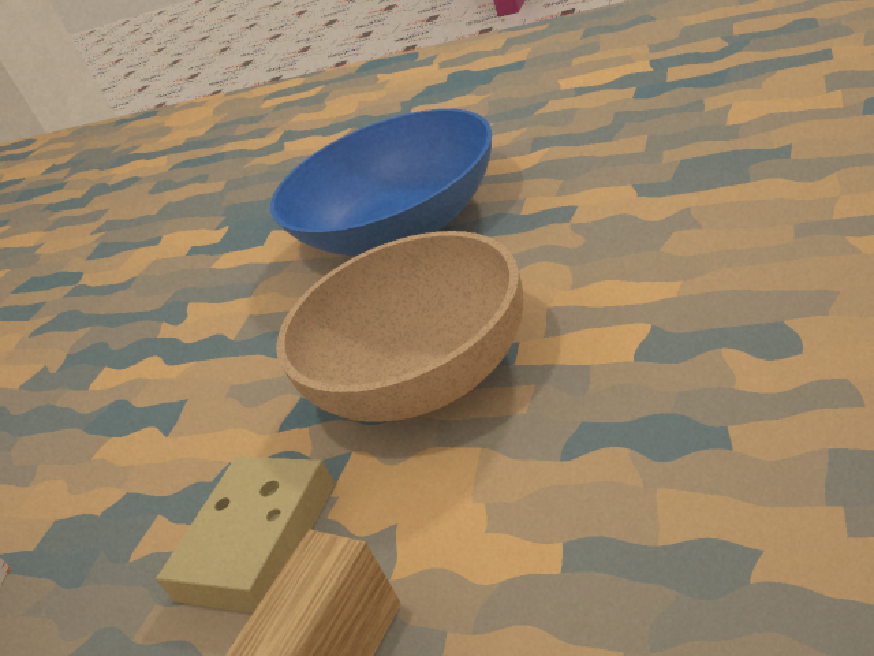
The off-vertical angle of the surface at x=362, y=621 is 0 deg.
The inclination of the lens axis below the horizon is 34 deg.
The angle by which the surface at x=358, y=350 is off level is 34 deg.
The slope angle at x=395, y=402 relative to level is 80 deg.
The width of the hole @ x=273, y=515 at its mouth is 0.7 centimeters.
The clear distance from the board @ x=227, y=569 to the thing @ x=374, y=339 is 2.1 centimeters.
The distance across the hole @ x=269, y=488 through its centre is 0.9 centimeters.
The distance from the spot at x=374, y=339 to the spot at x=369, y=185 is 18.5 centimeters.
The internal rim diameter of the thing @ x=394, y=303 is 11.4 centimeters.
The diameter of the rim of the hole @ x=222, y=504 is 0.7 centimeters.
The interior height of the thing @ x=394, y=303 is 4.2 centimeters.
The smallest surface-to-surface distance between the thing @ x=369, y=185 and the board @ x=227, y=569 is 15.2 centimeters.
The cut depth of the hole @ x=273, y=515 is 0.3 centimeters.
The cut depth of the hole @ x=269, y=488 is 0.5 centimeters.
